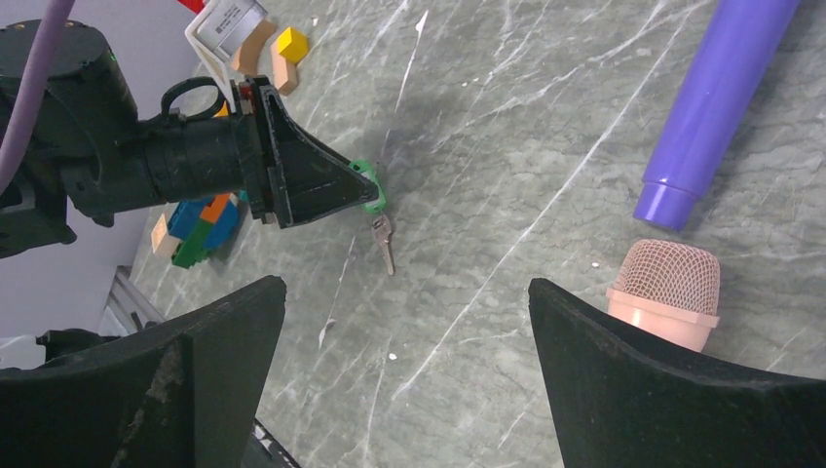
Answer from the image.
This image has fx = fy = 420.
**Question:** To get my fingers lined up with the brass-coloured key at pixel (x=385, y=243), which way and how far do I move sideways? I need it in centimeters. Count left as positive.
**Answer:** 2.5

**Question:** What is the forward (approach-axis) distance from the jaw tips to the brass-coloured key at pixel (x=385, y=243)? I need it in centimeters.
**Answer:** 14.5

